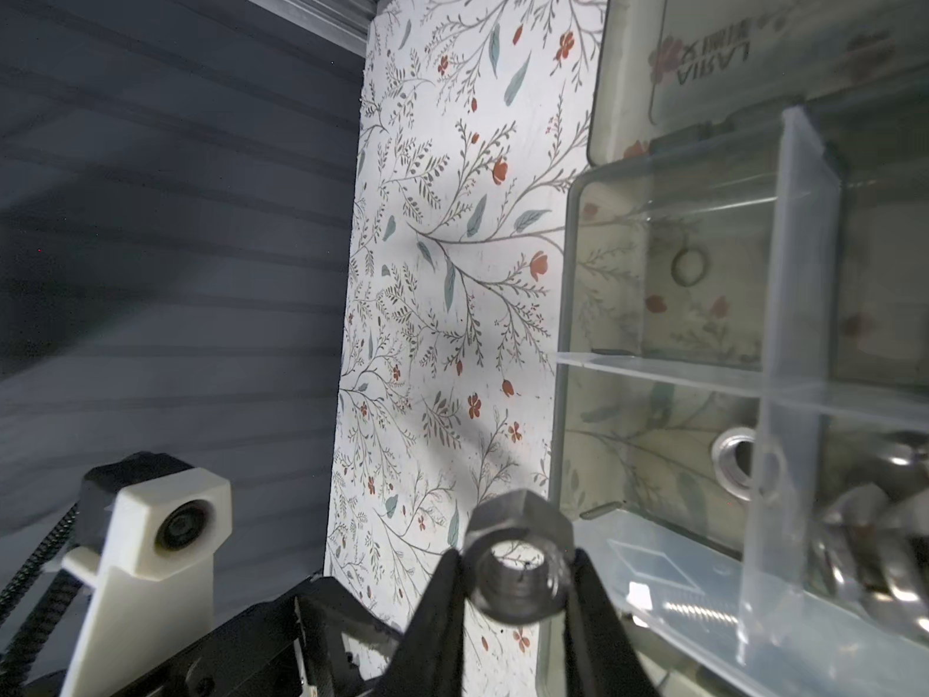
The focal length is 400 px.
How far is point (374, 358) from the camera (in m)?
0.415
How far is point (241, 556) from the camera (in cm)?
54.4
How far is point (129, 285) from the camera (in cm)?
42.0
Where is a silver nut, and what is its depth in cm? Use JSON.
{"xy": [519, 595], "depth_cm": 9.2}
